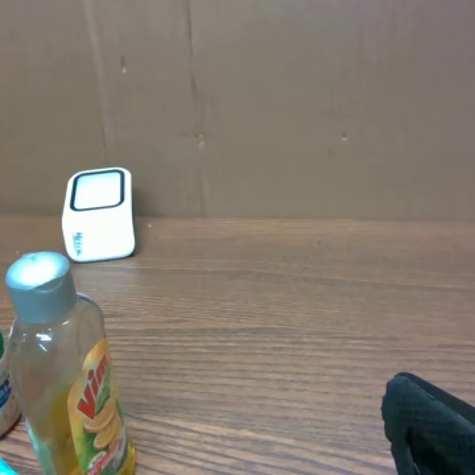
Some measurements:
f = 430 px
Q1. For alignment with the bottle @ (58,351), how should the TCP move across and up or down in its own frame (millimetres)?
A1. Left: 60 mm, down: 69 mm

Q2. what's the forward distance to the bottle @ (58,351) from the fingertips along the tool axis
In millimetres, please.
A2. 97 mm

